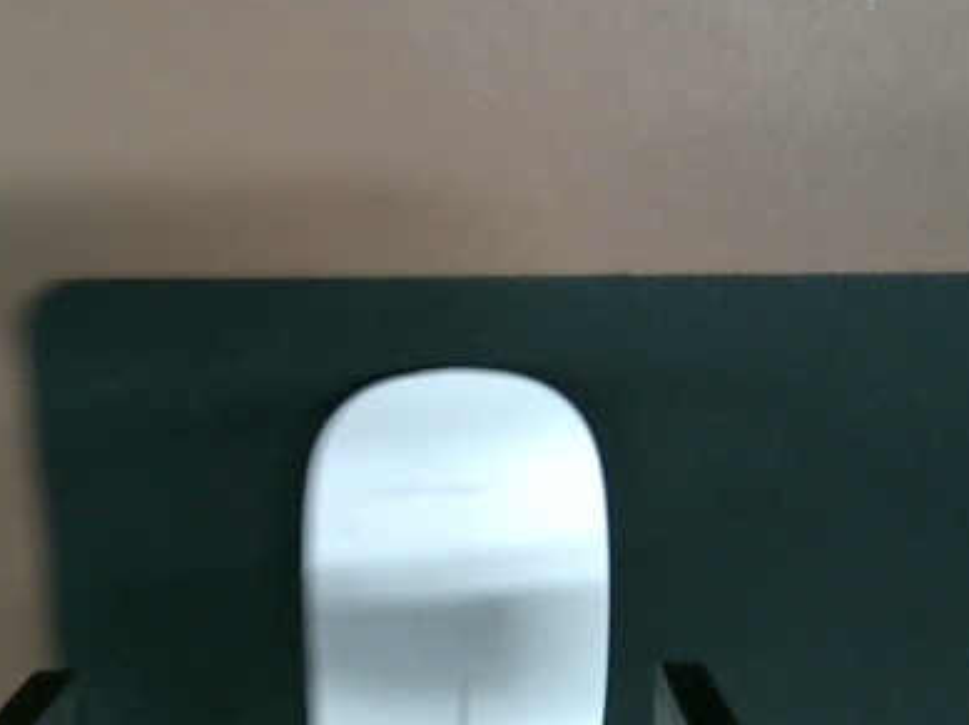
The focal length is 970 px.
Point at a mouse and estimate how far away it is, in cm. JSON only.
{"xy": [454, 584], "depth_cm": 18.5}
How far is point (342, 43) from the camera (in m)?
0.181
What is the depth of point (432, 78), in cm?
18.3
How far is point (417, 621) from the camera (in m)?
0.186
